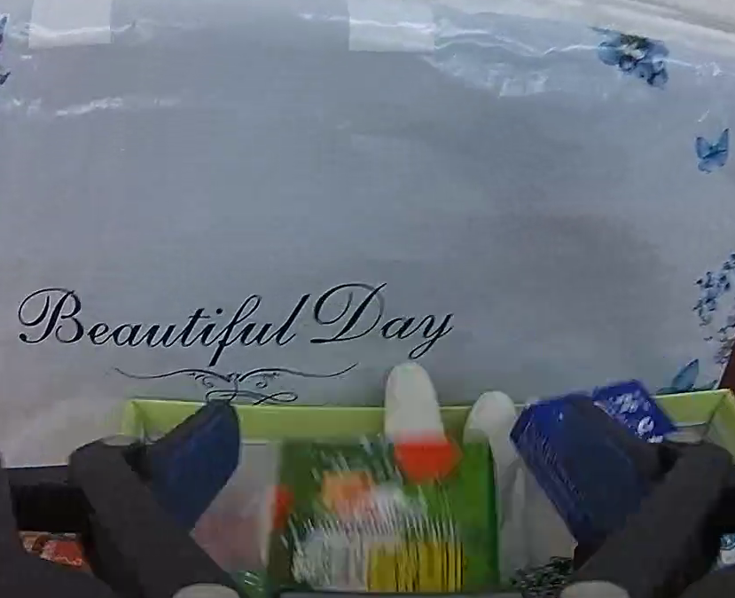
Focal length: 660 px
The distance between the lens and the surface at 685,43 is 23.2 cm.
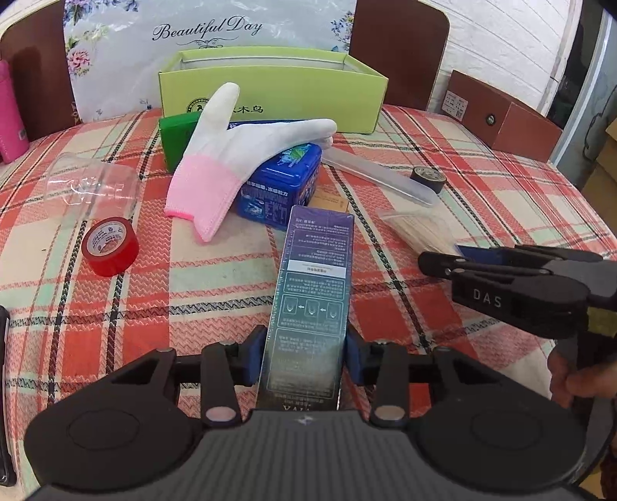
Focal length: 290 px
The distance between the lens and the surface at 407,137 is 39.0 cm.
